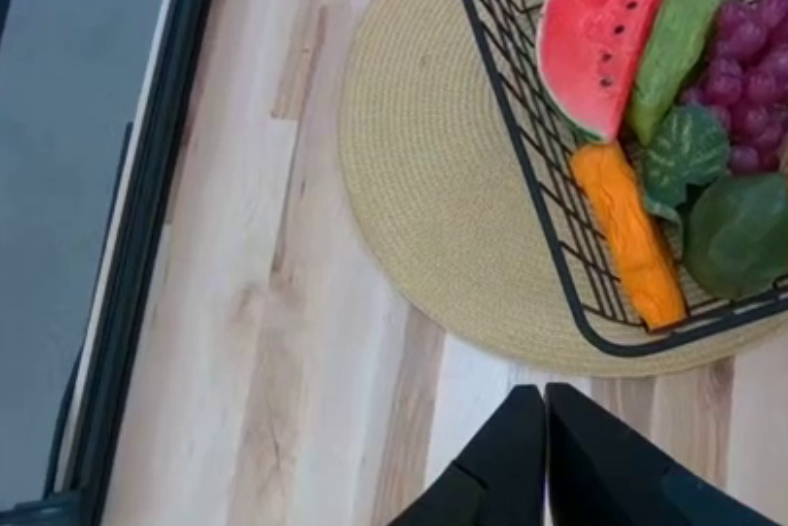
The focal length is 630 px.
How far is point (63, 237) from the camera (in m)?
1.545
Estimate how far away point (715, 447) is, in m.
0.358
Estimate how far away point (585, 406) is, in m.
0.095
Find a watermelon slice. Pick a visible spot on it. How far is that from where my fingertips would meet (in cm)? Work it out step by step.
Where the fingertips would meet: pixel (539, 412), depth ≈ 11.0 cm
Watermelon slice: pixel (602, 2), depth ≈ 36.2 cm
Ahead = object depth − fingertip depth = 36.2 − 11.0 = 25.2 cm
Right of the fingertips ≈ 6.0 cm
Down from the fingertips ≈ -19.3 cm
Straight-line distance = √(ahead² + right² + down²) = √(25.2² + 6.0² + (-19.3)²) = 32.3 cm
